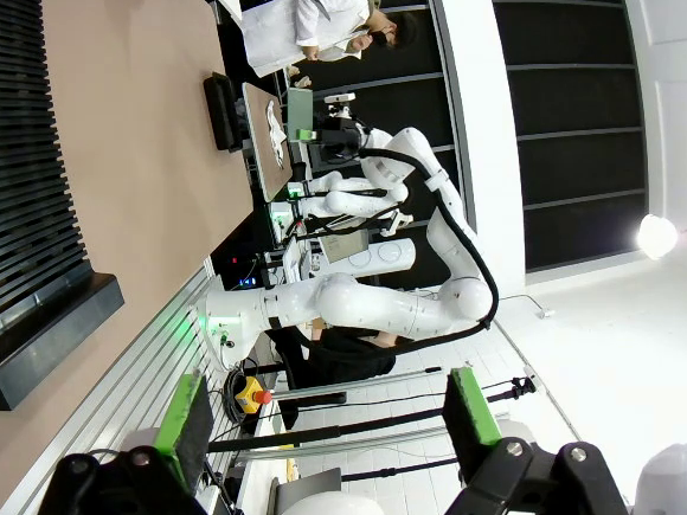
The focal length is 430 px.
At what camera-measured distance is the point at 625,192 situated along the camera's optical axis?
16.279ft

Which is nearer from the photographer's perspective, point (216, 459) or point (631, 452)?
point (216, 459)

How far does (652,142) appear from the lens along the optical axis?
455.0 cm

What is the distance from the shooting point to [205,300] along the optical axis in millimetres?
1034

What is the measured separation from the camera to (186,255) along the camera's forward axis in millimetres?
643

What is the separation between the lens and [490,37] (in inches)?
163.62

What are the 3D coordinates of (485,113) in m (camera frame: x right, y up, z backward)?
(1.590, 1.614, -4.451)

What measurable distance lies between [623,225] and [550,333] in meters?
2.367

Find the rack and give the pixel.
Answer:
(18,182)

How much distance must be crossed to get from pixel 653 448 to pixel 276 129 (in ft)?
11.519

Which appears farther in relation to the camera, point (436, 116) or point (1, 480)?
point (436, 116)

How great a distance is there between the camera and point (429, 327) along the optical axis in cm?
98.5

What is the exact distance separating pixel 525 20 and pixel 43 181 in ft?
17.627

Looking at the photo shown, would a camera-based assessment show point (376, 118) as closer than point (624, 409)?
No

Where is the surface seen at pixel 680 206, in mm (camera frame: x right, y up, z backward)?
(4347, 658, -4293)

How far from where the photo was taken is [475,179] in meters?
4.707

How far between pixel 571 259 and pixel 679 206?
5.659ft

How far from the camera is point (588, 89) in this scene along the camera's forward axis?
177.35 inches
